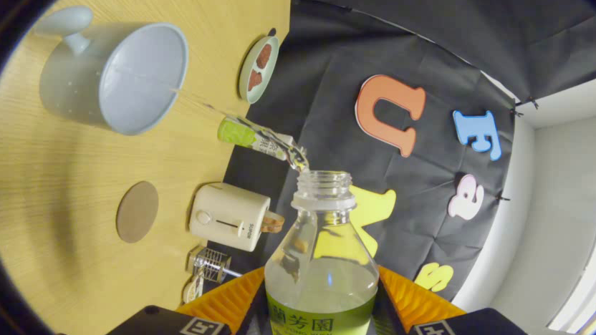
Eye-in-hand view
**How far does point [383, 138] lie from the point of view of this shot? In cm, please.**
about 77.2 cm

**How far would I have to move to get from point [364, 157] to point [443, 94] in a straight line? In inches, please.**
about 19.5 in

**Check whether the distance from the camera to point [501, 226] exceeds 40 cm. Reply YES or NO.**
YES

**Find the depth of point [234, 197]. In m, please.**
about 0.506 m

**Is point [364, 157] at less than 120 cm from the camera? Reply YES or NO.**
YES

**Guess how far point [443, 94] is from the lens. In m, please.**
about 0.788 m

